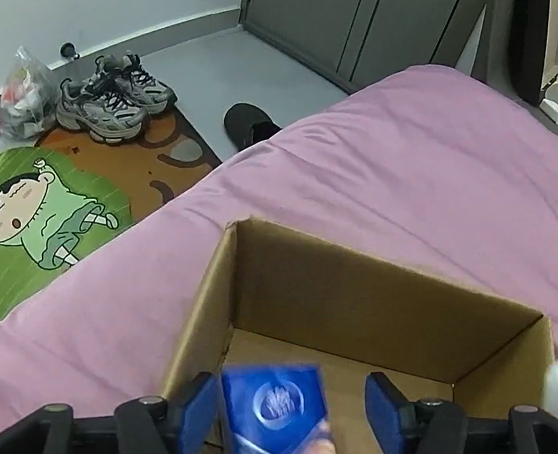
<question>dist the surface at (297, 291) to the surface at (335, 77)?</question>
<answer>120.4 cm.</answer>
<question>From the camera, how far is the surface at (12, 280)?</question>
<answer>70.6 cm.</answer>
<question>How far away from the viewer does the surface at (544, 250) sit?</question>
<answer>32.6 cm.</answer>
